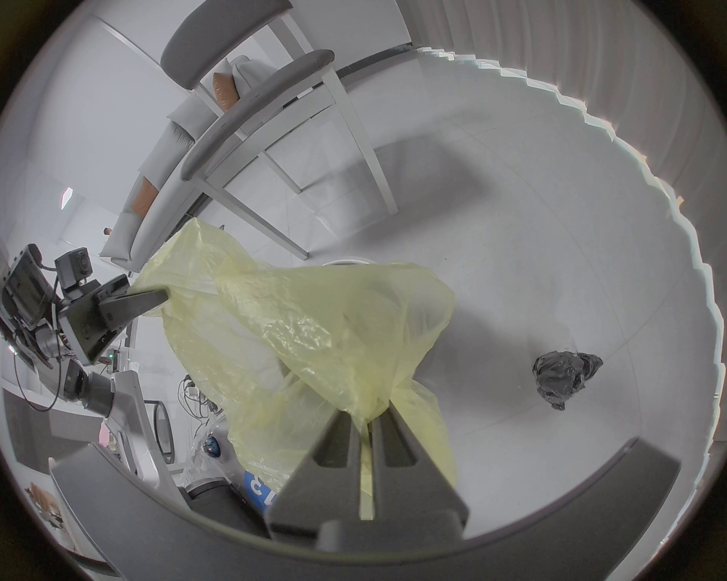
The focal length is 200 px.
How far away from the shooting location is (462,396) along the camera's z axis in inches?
14.15

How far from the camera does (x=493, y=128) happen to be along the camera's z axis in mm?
516

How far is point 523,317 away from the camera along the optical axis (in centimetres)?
35.4

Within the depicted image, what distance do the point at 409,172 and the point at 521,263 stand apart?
44.9cm

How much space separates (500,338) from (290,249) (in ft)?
2.022

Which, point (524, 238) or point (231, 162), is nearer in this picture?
point (231, 162)

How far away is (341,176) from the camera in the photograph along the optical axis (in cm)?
72.1

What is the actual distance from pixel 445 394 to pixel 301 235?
26.37 inches

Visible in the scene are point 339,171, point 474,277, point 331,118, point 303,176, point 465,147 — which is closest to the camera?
point 474,277

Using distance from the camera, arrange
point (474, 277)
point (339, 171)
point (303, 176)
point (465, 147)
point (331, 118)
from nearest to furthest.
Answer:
1. point (474, 277)
2. point (465, 147)
3. point (339, 171)
4. point (303, 176)
5. point (331, 118)

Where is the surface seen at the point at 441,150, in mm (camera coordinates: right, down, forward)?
(276, -492, 571)

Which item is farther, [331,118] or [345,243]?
[331,118]

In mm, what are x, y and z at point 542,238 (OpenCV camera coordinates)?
(447, -132, 375)

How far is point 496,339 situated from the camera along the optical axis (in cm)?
36.6

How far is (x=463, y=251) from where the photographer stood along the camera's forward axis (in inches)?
17.75

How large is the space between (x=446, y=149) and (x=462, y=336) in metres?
0.624

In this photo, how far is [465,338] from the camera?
394mm

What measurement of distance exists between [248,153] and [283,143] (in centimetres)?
115.9

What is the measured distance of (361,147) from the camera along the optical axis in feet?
1.175

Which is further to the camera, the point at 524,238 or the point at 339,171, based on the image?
the point at 339,171

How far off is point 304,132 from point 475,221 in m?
1.225

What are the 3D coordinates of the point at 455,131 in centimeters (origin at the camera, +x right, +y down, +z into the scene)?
(35.1, -60.7, 57.6)

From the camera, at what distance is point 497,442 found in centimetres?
29.7
